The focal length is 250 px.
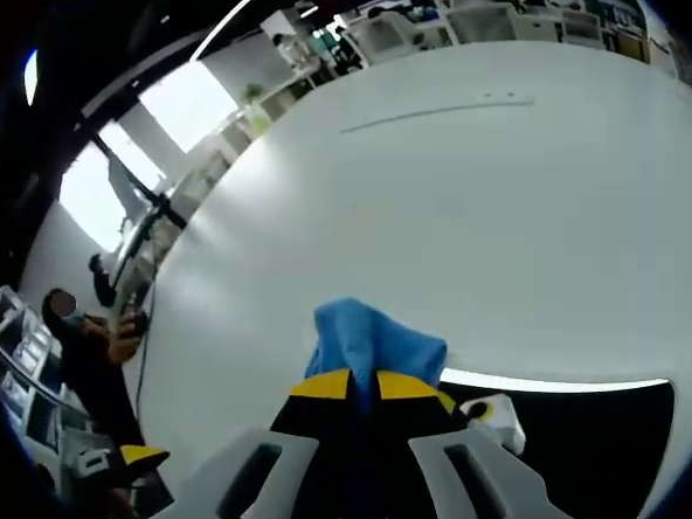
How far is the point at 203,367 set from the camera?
0.687 ft

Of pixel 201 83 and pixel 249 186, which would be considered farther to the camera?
pixel 201 83

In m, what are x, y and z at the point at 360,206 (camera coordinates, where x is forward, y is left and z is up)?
(0.230, -0.014, 0.050)

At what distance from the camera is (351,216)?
22.7cm

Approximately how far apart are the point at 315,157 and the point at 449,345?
32.9 centimetres

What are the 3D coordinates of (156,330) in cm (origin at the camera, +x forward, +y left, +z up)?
(32.6, 33.4, -12.3)

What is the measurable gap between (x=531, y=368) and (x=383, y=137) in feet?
0.989

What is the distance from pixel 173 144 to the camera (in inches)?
130.61

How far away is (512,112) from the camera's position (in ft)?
0.680

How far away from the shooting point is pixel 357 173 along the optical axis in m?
0.269

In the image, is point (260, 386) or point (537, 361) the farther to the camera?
point (260, 386)

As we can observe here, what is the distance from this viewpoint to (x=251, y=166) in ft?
1.703

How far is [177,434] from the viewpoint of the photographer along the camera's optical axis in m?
0.172

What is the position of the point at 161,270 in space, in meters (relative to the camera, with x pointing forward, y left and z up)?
(0.477, 0.447, -0.026)

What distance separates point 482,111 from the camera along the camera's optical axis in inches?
9.22

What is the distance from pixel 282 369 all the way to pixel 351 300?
0.083 metres

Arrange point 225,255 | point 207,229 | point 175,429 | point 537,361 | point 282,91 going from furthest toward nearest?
point 282,91, point 207,229, point 225,255, point 175,429, point 537,361

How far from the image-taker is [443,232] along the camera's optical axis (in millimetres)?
168

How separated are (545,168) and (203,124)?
5.131 meters

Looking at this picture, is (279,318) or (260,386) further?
(279,318)

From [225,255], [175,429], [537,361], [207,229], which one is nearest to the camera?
[537,361]

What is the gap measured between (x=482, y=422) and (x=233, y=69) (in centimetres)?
589.5

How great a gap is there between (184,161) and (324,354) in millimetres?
4871
